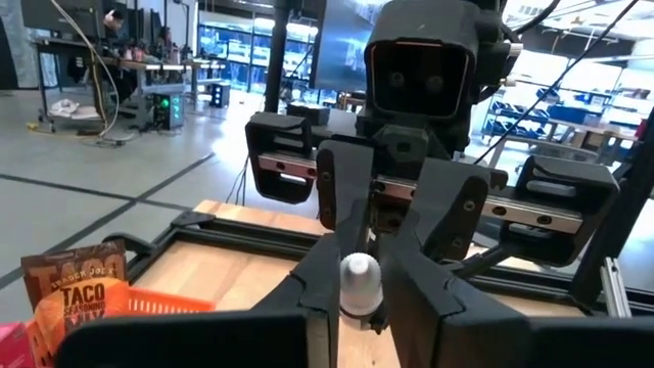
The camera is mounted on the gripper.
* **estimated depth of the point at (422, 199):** 0.15 m.
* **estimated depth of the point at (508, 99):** 4.50 m.
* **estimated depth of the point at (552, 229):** 0.16 m.
